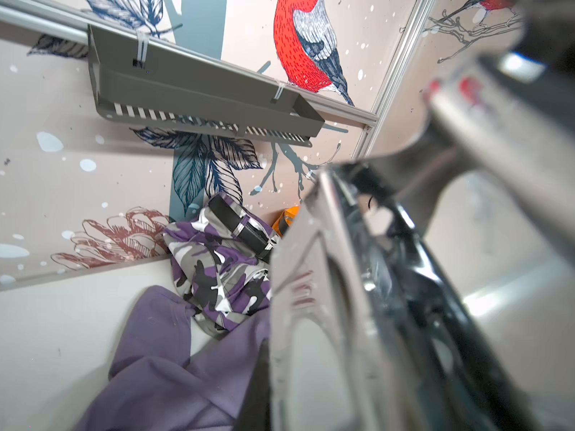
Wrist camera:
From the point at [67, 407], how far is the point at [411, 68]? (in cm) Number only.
106.9

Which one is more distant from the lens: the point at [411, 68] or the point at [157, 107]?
point at [411, 68]

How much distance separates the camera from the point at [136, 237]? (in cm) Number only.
55.8

